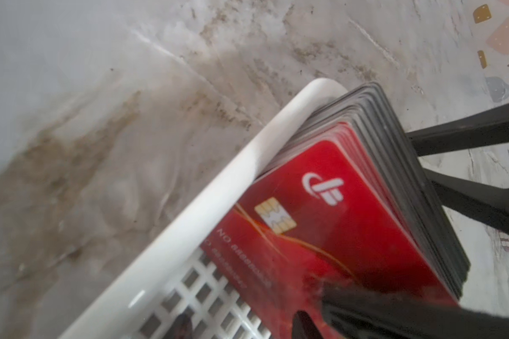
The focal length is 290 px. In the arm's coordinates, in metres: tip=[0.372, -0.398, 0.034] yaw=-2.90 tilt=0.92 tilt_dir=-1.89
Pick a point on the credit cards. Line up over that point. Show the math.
Credit cards: at (324, 237)
Spot straight below the gripper: (222, 320)
Gap right in the picture ~ 0.006 m
Gap up in the picture ~ 0.026 m
Picture right, in the arm's axes = (cos(yaw), sin(yaw)) = (cos(-2.90), sin(-2.90)) = (-0.971, -0.239)
Picture up, in the arm's axes = (-sin(yaw), cos(yaw)) = (0.239, -0.971)
Move = gap right * picture right + gap up * picture up = 0.006 * (-0.971, -0.239) + 0.026 * (0.239, -0.971) = (0.000, -0.027) m
Target = tip + move = (0.372, -0.398) + (0.000, -0.027) = (0.372, -0.425) m
Length of the move = sqrt(0.000**2 + (-0.027)**2) = 0.027 m
Lined up to begin with (within 0.02 m)? 0.027 >= 0.02, so no
